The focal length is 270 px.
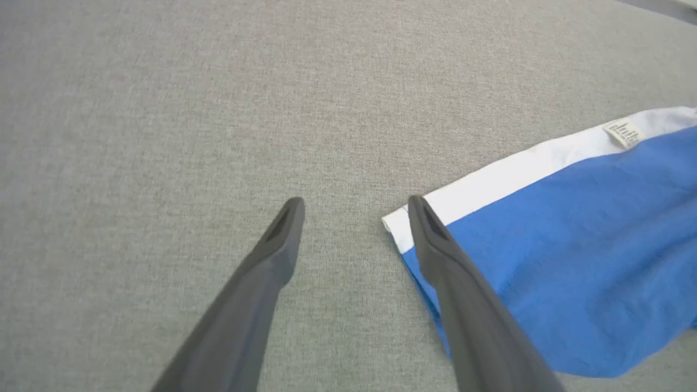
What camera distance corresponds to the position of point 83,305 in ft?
0.450

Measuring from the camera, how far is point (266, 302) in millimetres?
71

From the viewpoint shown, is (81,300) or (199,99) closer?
(81,300)

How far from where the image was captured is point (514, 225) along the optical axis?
0.570 ft

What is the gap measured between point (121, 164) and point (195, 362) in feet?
0.522

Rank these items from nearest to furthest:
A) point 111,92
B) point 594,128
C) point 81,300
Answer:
point 81,300 < point 111,92 < point 594,128

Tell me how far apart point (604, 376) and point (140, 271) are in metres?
0.265

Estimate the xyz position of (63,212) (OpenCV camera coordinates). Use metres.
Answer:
(-0.163, 0.016, 0.147)

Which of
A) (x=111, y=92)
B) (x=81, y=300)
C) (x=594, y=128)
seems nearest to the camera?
(x=81, y=300)

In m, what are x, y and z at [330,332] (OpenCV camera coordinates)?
(-0.009, 0.084, 0.150)

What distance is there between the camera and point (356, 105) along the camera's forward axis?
0.190m

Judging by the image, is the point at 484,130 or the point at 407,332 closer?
the point at 407,332

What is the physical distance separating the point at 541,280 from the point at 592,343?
0.042 metres

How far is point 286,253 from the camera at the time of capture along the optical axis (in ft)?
0.275

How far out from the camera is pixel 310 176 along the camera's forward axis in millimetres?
171

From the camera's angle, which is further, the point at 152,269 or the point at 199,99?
the point at 199,99

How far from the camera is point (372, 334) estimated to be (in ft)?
0.502

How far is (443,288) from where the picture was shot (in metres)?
0.075

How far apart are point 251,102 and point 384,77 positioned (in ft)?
0.325

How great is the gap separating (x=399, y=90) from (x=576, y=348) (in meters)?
0.197

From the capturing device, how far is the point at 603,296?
156 millimetres

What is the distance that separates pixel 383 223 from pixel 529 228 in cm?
9.9

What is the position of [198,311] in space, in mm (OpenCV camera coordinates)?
(-81, 69, 143)
